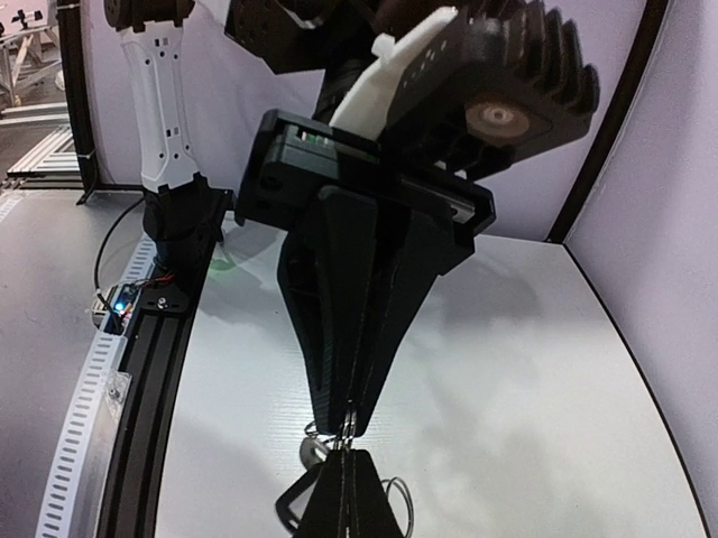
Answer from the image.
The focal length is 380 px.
1. How far away does the surface at (380, 510) sit from the point where this was shot?
Options: 18 centimetres | 11 centimetres | 31 centimetres | 6 centimetres
6 centimetres
2. What distance separates the surface at (118, 268) from the camera?
Options: 95 centimetres | 50 centimetres
50 centimetres
3. Estimate the real-world distance between the surface at (435, 409) and the surface at (472, 502).
Options: 6 centimetres | 2 centimetres | 3 centimetres | 12 centimetres
12 centimetres
4. In this image, which is closer: the surface at (472, 502) or the surface at (435, 409)?
Options: the surface at (472, 502) | the surface at (435, 409)
the surface at (472, 502)
5. Has the surface at (423, 414) got more than 20 centimetres of space between it and the camera?
Options: No | Yes
Yes
6. Say how far the surface at (423, 414) is from the surface at (683, 299).
Options: 48 centimetres | 79 centimetres
48 centimetres
7. Compute the depth of the surface at (656, 359) in camera coordinates.
Options: 51 centimetres | 98 centimetres | 192 centimetres
51 centimetres
8. Compute the depth of the surface at (683, 299) in camera coordinates.
Options: 97 centimetres | 11 centimetres | 46 centimetres | 22 centimetres
46 centimetres
